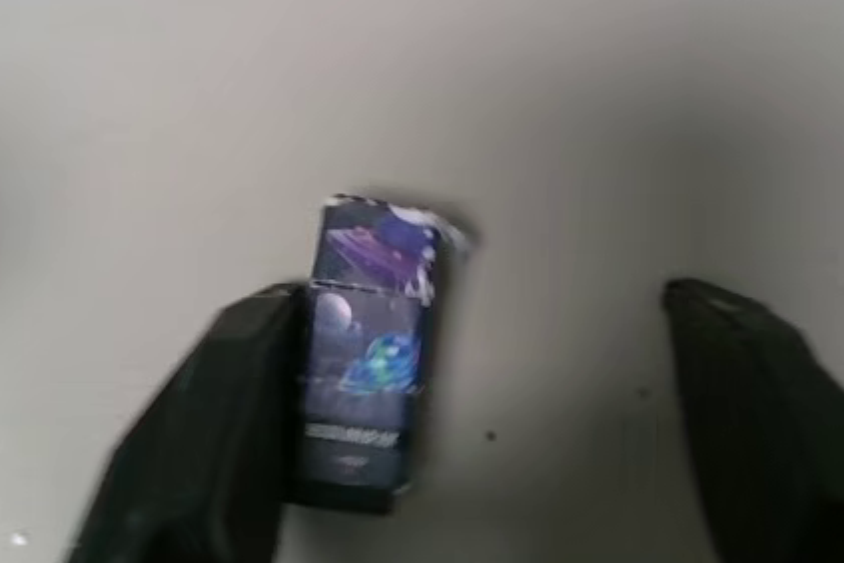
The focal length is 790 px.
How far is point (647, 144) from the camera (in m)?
0.125
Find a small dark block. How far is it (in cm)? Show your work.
Pixel: (364, 344)
Endpoints: (344, 508), (399, 205)
Apparent size = √((399 - 344)² + (508 - 205)²) = 308 px
Physical size ≈ 4.2 cm
Depth = focal length × physical size / apparent size = 790 × 4.2 / 308 = 10.8 cm
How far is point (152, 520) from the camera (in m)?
0.073
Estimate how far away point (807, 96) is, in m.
0.126
